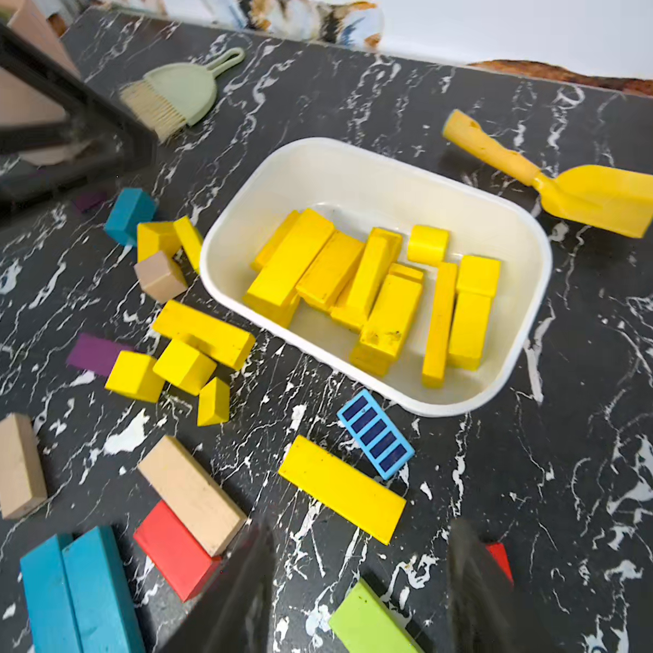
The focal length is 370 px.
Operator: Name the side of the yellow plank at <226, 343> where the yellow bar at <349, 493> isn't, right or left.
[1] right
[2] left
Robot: [2] left
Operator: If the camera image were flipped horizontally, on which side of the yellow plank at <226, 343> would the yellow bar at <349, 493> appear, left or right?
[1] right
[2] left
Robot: [2] left
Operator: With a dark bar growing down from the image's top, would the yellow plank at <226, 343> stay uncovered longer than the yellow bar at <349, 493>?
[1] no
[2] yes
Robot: [1] no
